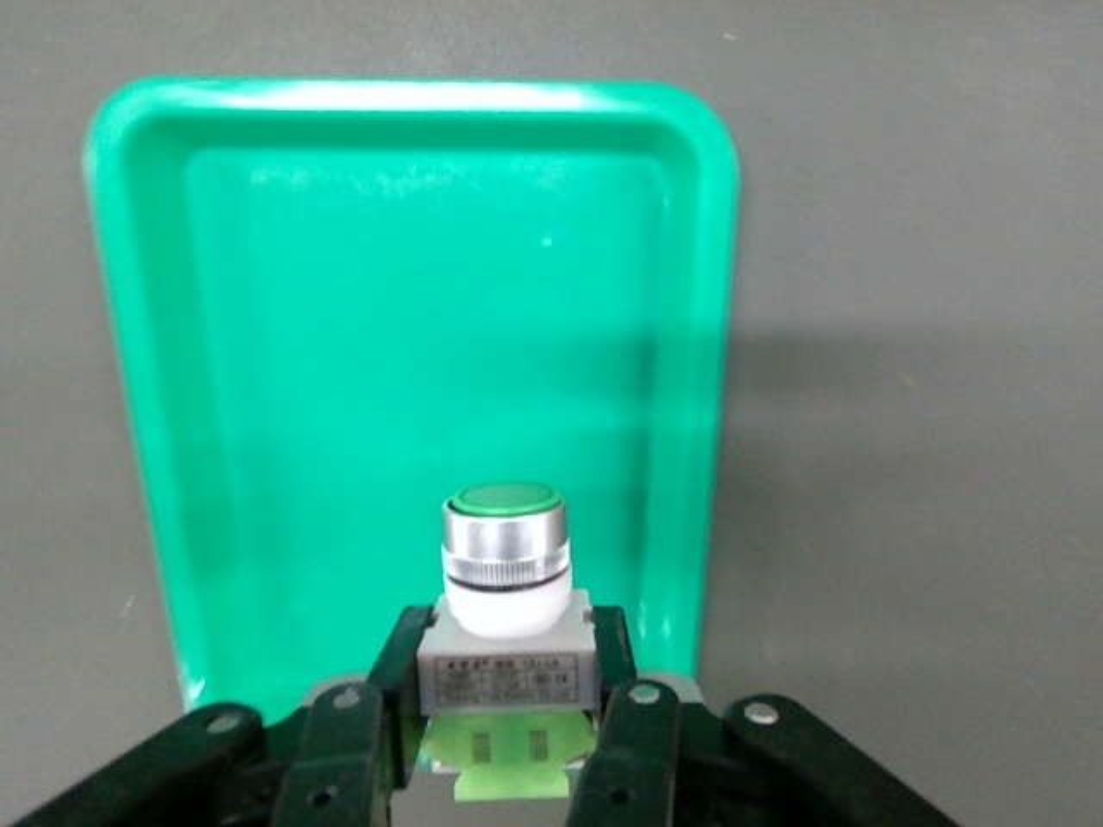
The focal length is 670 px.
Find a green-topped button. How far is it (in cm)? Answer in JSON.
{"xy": [507, 498], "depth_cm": 14.7}
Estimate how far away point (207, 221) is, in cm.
30.2
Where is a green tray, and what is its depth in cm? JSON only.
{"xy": [392, 297], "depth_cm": 31.0}
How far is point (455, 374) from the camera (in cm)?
32.0
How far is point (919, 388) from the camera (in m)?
0.32
